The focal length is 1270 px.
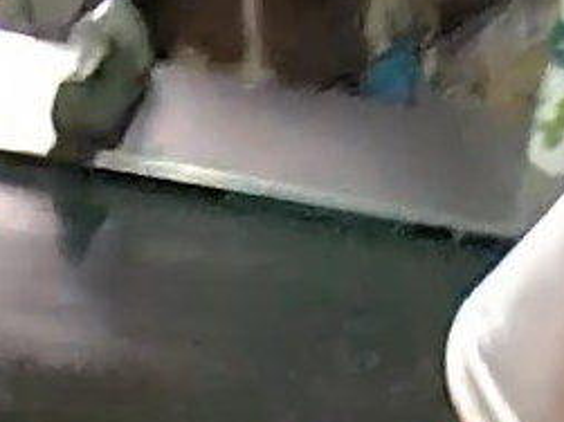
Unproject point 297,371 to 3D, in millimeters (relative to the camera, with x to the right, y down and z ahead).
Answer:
(12, 124, 988)

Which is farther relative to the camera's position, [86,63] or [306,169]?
[306,169]

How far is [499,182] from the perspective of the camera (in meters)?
1.408

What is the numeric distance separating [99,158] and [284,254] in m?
0.209

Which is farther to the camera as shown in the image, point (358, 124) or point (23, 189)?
point (358, 124)

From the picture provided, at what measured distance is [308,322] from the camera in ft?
3.347

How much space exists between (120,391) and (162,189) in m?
0.248

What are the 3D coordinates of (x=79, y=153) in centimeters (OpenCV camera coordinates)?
(-18.6, -5.3, 116.2)

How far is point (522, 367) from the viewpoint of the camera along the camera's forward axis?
16.18 inches

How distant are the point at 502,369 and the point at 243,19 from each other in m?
1.247

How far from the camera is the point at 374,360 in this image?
3.277 ft

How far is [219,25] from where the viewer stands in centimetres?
161.5

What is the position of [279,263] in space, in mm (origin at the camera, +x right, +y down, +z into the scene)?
(-2, 44, 1069)

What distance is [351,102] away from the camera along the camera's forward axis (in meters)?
1.371

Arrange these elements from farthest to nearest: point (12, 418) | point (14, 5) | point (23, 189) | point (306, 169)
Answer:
1. point (14, 5)
2. point (306, 169)
3. point (23, 189)
4. point (12, 418)

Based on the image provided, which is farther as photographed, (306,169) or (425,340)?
(306,169)

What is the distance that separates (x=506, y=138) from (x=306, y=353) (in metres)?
0.499

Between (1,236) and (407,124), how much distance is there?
1.613 ft

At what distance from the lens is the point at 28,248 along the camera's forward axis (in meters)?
1.077

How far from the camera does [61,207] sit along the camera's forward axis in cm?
111.9

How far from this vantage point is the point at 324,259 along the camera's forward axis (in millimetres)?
1075

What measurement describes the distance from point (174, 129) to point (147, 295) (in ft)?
1.038

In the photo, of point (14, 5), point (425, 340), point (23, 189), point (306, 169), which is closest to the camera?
point (425, 340)
